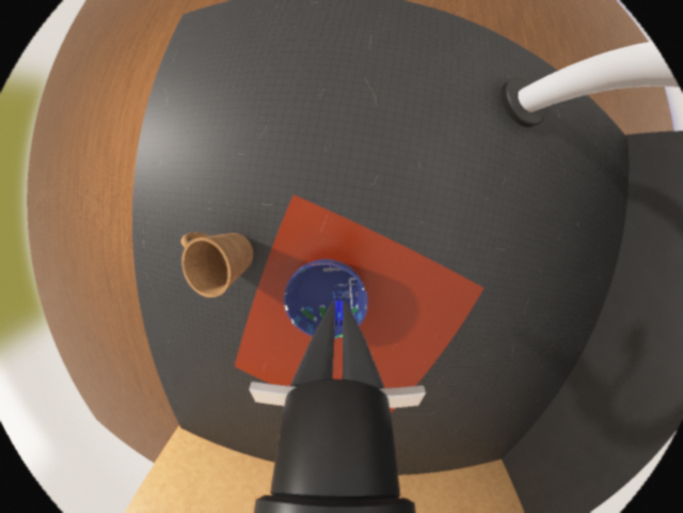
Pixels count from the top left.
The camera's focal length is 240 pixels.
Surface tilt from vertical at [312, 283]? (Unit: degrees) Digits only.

90

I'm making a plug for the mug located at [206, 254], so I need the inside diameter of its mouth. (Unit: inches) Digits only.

3

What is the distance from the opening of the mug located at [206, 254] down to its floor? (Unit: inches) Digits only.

3

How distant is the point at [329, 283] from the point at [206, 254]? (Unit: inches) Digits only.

8

